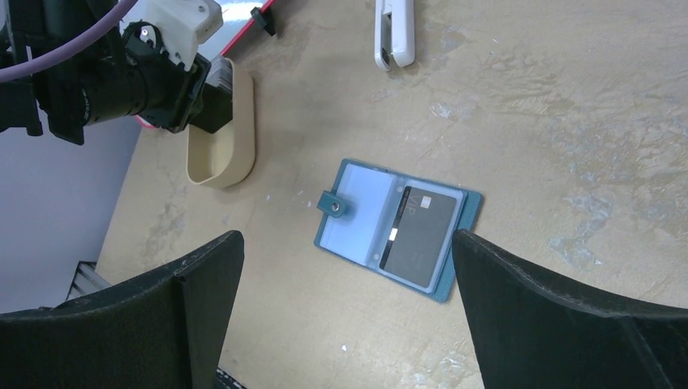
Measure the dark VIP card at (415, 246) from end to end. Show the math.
Actual size ≈ 8.5 cm
Endpoints: (405, 279), (433, 193)
Size in pixels = √((433 - 405)² + (279 - 193)²) = 90 px
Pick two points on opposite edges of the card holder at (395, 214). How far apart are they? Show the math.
Actual size ≈ 10.0 cm
Endpoints: (375, 272), (409, 176)
Size in pixels = √((409 - 375)² + (272 - 176)²) = 102 px
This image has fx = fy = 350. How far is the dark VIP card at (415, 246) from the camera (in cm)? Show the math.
Distance from the camera = focal length × actual size / size in pixels = 350 × 8.5 / 90 = 33.1 cm
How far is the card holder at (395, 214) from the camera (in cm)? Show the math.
Distance from the camera = focal length × actual size / size in pixels = 350 × 10.0 / 102 = 34.3 cm
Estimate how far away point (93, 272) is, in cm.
67.7
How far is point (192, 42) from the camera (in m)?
0.35
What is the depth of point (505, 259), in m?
0.10
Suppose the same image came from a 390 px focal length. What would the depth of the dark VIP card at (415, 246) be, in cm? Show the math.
Distance from the camera = focal length × actual size / size in pixels = 390 × 8.5 / 90 = 36.8 cm
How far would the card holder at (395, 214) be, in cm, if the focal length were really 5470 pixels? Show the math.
Distance from the camera = focal length × actual size / size in pixels = 5470 × 10.0 / 102 = 536.3 cm
